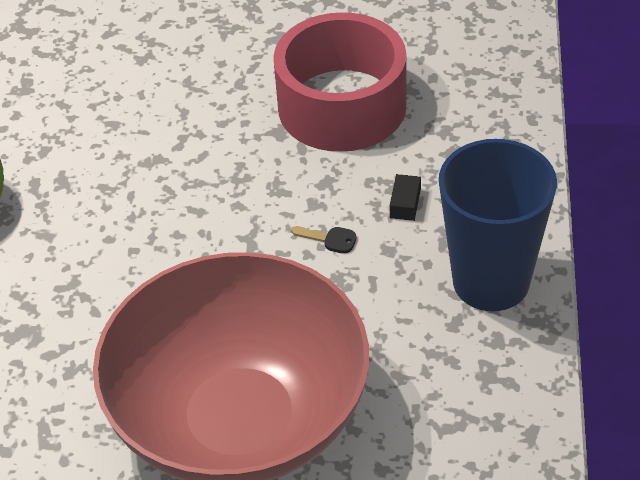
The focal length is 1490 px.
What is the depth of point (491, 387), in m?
0.90
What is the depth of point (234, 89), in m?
1.08
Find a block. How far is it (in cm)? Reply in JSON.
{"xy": [405, 197], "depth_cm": 98.4}
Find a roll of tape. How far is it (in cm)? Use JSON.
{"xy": [339, 53], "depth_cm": 107.7}
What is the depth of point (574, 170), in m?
2.17
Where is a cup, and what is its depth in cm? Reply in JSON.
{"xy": [495, 193], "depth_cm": 92.8}
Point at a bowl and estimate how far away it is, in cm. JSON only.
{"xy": [231, 367], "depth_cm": 90.9}
